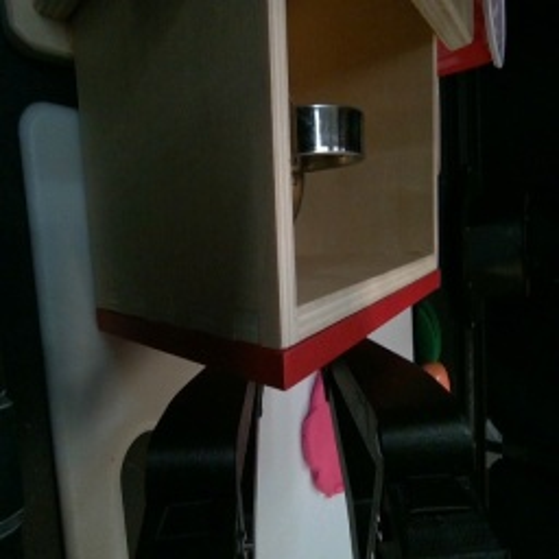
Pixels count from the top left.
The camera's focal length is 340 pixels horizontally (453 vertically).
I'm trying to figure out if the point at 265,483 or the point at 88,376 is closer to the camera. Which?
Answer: Closer: the point at 88,376
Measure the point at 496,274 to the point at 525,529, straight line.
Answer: Approximately 46.5 cm.
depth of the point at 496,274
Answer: Its depth is about 51.4 cm.
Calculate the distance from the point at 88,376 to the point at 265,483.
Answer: Around 11.7 cm.
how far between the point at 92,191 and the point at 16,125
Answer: That's roughly 2.8 cm.
